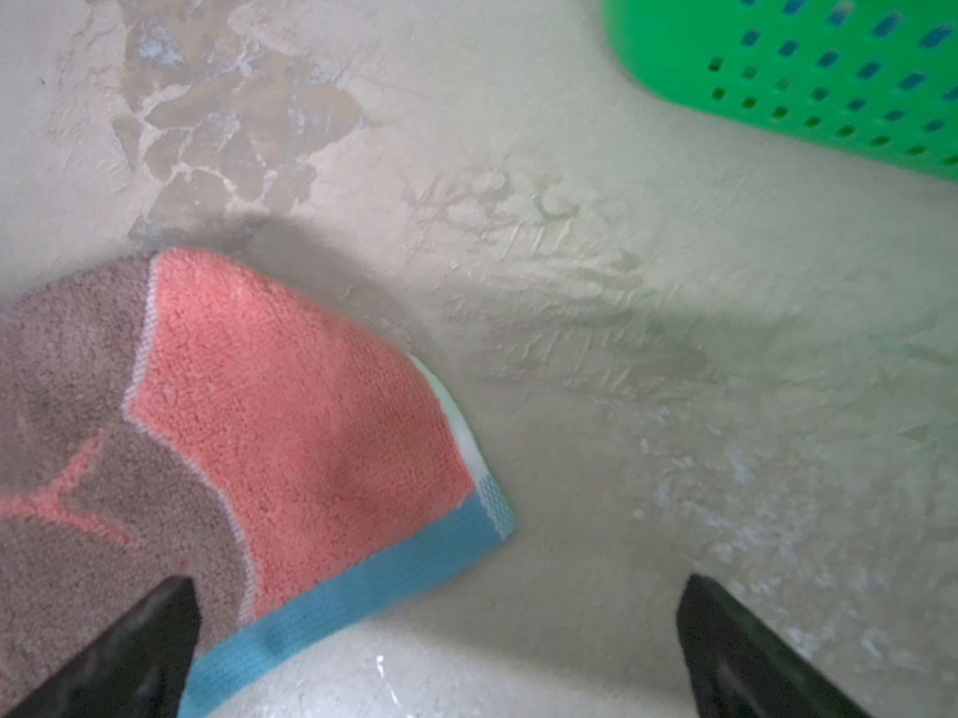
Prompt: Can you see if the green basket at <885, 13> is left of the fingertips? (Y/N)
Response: N.

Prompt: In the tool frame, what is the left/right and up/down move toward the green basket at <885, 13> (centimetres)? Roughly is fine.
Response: Right by 8 centimetres / up by 9 centimetres.

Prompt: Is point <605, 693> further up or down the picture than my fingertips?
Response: Down.

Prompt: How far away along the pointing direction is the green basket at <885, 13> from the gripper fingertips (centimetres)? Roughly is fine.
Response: Approx. 3 centimetres.

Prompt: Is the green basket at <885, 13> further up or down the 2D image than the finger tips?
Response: Up.

